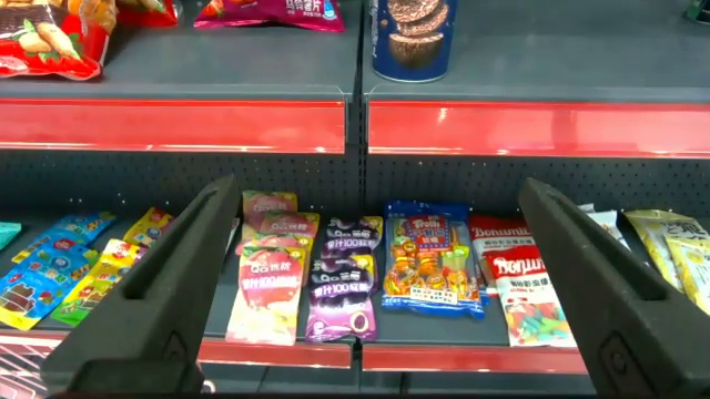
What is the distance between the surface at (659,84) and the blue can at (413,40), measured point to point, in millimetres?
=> 191
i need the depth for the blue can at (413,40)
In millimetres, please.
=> 271
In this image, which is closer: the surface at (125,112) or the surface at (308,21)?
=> surface at (125,112)
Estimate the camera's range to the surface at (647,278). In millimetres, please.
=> 81
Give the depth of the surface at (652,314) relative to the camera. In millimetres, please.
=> 73
